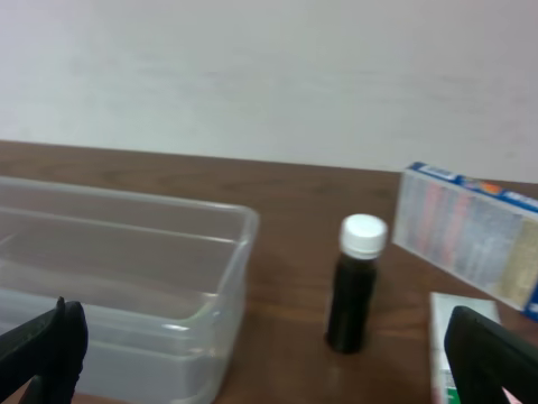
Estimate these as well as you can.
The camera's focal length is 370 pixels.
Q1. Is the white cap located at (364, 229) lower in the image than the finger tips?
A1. no

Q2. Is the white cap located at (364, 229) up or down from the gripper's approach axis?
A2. down

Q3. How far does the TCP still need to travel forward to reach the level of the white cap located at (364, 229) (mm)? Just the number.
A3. 147

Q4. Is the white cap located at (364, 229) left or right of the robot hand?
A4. right

